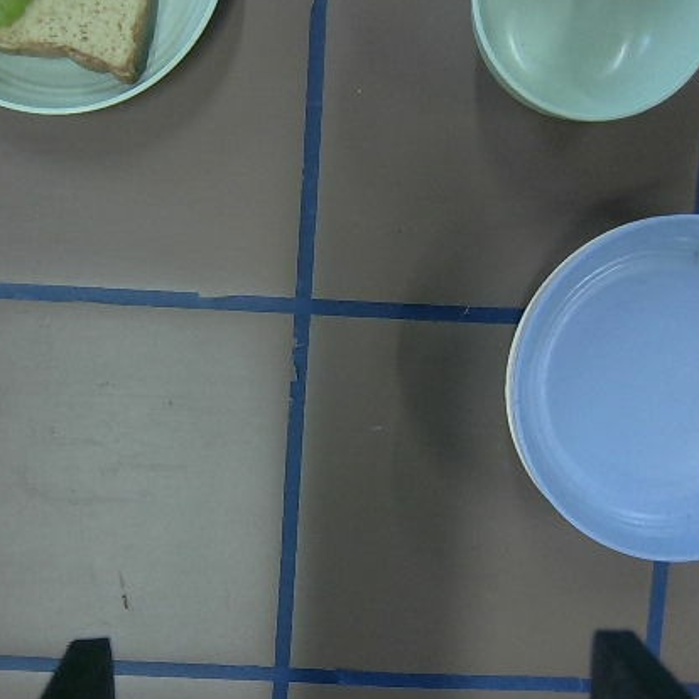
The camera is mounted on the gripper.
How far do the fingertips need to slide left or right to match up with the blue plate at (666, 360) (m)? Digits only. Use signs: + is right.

+0.221

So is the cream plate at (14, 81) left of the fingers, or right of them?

left

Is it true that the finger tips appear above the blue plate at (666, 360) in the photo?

no

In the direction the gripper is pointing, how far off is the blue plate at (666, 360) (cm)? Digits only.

33.3

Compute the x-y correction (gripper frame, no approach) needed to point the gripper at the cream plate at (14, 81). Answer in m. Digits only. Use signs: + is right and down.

(-0.176, -0.193)

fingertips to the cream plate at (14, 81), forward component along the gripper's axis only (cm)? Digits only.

32.4

